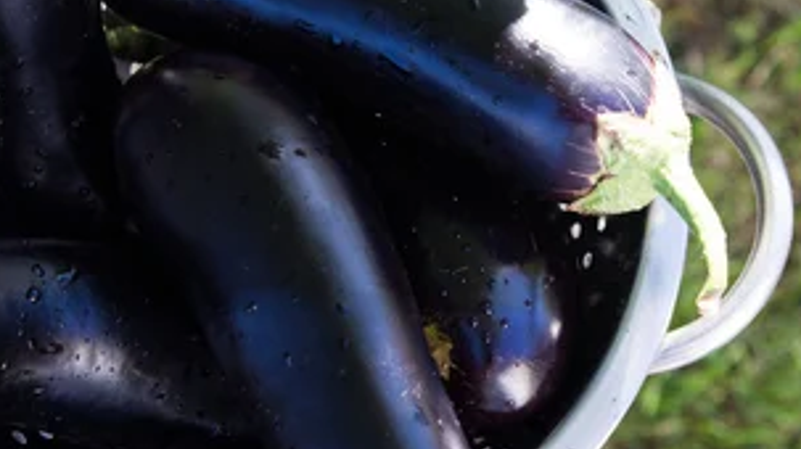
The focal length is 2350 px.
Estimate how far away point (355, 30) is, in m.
0.677
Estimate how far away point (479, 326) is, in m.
0.691
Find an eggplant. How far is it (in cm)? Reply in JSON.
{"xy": [323, 357], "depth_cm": 64.1}
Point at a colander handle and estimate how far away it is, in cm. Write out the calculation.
Location: (765, 231)
Edge pixels: (717, 349), (749, 109)
Apparent size = √((749 − 717)² + (349 − 109)²) = 242 px
Real size ≈ 7.1 cm
Depth = focal length × real size / apparent size = 2350 × 7.1 / 242 = 68.9 cm
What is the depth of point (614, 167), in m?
0.664
